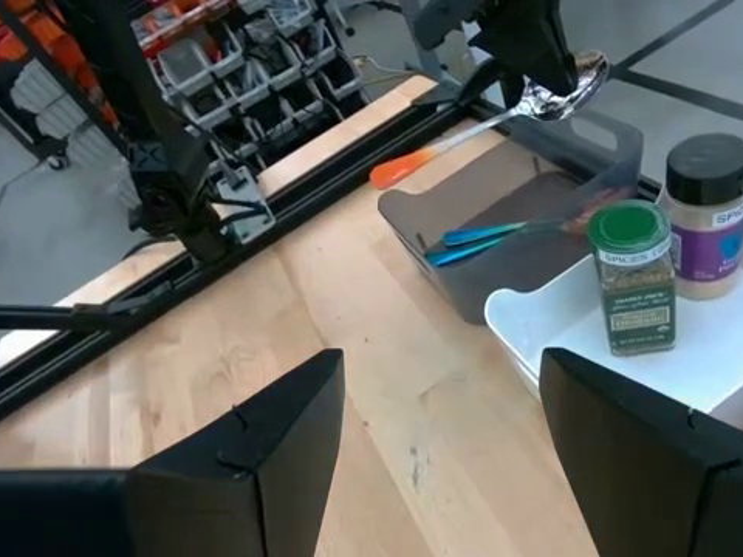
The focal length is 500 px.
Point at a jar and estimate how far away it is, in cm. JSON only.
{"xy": [708, 172], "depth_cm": 28.9}
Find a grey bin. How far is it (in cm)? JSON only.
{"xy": [533, 180], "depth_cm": 51.5}
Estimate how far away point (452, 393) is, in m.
0.390
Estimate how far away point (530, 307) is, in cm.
35.2
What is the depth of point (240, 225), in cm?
63.1
